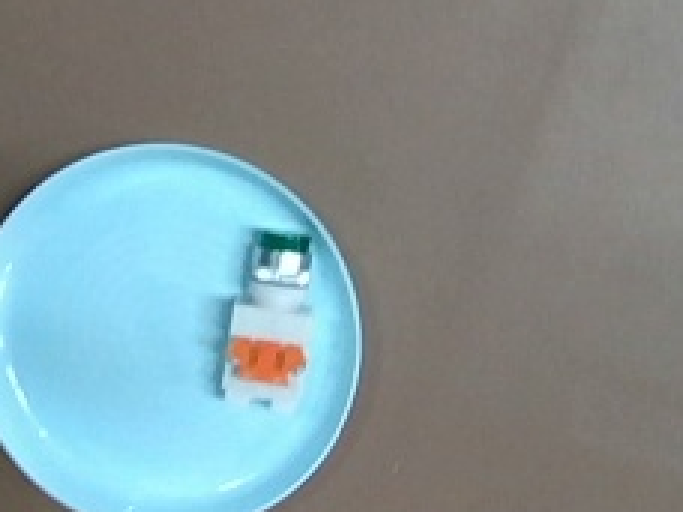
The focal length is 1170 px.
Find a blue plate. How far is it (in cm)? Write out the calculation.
Location: (109, 279)
Endpoints: (25, 199), (305, 478)
Size in pixels = √((305 - 25)² + (478 - 199)²) = 395 px
True size ≈ 18.6 cm
Depth = focal length · true size / size in pixels = 1170 · 18.6 / 395 = 55.1 cm
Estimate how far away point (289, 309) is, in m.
0.52
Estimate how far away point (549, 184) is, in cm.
53.1
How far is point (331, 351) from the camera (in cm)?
54.1
